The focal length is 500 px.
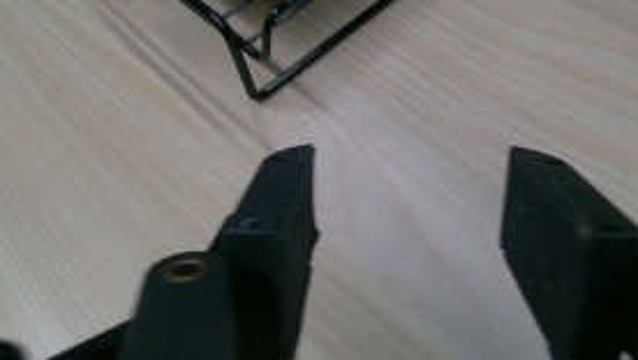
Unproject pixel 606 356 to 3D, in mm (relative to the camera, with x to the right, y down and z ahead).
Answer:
(43, 26, 72)

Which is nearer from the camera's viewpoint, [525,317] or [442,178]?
[525,317]

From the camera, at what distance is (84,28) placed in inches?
9.83

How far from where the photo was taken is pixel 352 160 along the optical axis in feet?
0.631

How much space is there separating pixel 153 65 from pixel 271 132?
0.230 ft

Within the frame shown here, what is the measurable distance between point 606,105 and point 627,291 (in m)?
0.146

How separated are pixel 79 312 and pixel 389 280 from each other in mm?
104

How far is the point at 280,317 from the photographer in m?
0.076

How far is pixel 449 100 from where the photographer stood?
200mm

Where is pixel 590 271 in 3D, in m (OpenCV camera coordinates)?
(0.038, 0.013, 0.068)

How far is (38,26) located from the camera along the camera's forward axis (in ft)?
0.837

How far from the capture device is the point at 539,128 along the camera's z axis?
187mm

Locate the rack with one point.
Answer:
(257, 33)

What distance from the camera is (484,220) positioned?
17.3 centimetres

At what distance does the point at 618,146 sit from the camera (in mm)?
179

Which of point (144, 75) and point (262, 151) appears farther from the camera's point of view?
point (144, 75)

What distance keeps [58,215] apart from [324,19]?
0.451ft

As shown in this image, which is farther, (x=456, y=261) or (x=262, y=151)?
(x=262, y=151)
